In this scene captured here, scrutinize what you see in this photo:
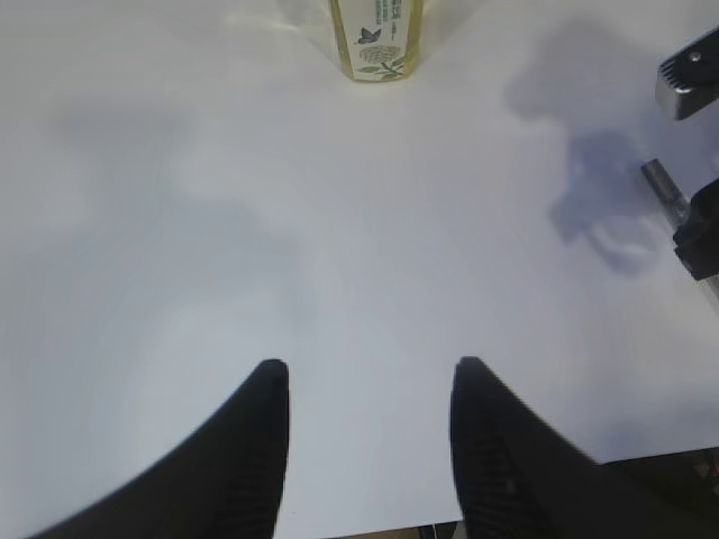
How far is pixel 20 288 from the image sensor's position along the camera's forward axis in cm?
42.2

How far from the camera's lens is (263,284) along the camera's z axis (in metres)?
0.41

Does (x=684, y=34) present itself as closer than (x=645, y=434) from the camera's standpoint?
No

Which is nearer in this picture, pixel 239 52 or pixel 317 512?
pixel 317 512

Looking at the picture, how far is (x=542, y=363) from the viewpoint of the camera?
394 mm

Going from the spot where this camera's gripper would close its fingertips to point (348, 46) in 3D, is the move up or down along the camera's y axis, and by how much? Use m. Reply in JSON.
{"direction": "up", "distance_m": 0.170}

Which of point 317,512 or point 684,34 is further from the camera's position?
point 684,34

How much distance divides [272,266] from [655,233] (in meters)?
0.28

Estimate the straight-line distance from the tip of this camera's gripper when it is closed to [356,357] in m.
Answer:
0.28

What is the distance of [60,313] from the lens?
41.7 cm

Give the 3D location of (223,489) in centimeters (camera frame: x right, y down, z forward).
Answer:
(-1.8, 3.1, 7.2)

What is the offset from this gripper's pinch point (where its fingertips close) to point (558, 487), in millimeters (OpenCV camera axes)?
(24, -1, -48)

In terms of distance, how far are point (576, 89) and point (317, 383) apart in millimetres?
293

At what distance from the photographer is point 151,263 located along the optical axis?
0.42m

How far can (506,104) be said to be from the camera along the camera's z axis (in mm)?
422

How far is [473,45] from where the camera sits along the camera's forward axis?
0.43 meters

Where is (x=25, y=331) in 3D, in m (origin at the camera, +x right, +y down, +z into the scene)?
(-0.250, 0.060, 0.416)

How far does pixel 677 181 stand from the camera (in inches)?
15.97

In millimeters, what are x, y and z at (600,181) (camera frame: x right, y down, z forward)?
(177, -51, 409)

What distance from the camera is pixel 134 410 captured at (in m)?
0.40

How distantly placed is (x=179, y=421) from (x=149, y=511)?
363 mm

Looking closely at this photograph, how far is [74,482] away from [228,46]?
346 mm

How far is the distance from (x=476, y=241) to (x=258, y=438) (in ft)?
1.10

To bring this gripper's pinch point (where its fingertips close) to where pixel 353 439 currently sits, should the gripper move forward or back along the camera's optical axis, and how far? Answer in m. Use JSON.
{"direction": "forward", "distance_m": 0.273}

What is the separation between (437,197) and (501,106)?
86mm
